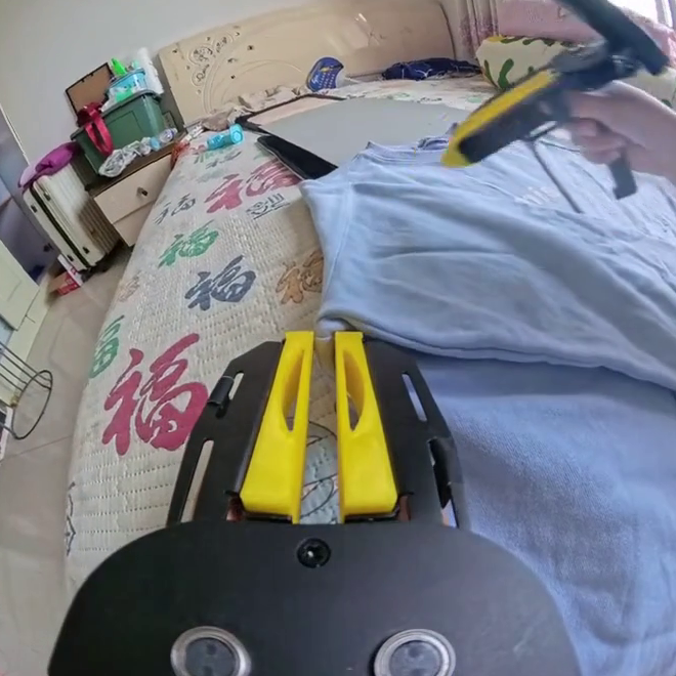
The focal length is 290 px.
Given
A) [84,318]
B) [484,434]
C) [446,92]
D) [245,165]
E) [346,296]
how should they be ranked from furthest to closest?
1. [84,318]
2. [446,92]
3. [245,165]
4. [346,296]
5. [484,434]

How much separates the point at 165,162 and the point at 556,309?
8.592ft

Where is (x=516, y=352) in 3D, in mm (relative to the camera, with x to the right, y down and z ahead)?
(179, 16, 256)

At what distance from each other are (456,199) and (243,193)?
0.602 metres

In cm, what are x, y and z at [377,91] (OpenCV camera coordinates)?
(31.7, -179.5, 162.3)

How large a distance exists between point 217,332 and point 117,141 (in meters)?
2.871

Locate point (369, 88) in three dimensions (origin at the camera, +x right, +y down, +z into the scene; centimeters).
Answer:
(28.5, -201.9, 179.3)

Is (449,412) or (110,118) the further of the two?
(110,118)

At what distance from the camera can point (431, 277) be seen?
0.341 metres

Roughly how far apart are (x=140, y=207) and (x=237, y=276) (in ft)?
7.685

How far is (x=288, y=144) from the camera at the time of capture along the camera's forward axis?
3.165 feet

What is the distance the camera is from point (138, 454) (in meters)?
0.290

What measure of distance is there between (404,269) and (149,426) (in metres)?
0.391

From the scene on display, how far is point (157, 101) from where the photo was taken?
1.873 m

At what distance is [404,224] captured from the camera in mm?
420

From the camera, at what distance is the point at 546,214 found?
38.7 cm

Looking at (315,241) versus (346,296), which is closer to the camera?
(346,296)

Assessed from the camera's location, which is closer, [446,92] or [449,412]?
[449,412]

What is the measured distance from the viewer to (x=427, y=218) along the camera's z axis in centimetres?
42.2

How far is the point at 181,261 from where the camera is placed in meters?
0.572

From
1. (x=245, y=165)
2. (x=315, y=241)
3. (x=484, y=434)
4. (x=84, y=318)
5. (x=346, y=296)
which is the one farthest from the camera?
(x=84, y=318)

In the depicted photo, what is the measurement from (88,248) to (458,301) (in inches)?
132.42

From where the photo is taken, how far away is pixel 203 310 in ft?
1.444
